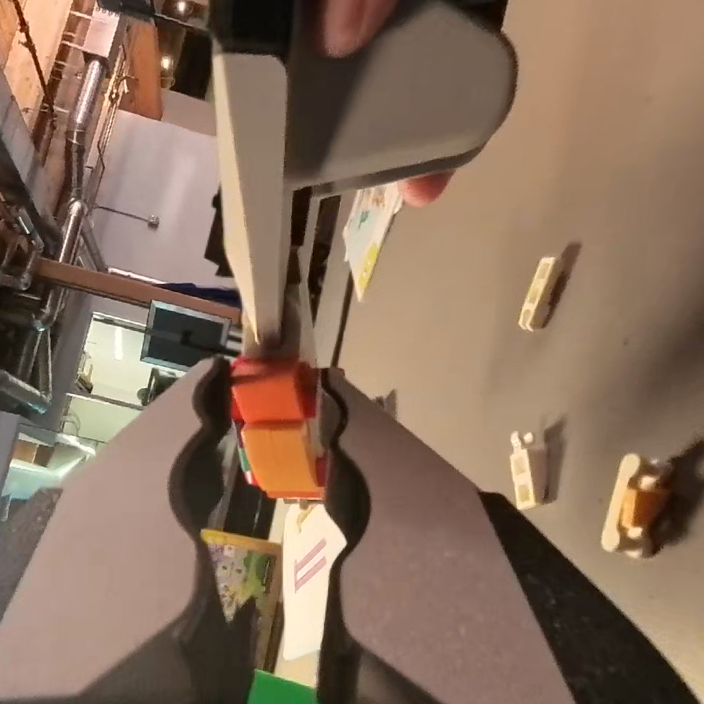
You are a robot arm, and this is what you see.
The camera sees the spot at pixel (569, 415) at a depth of 17 cm.
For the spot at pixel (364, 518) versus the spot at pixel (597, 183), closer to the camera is the spot at pixel (364, 518).
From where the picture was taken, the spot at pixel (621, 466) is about 13 cm away.
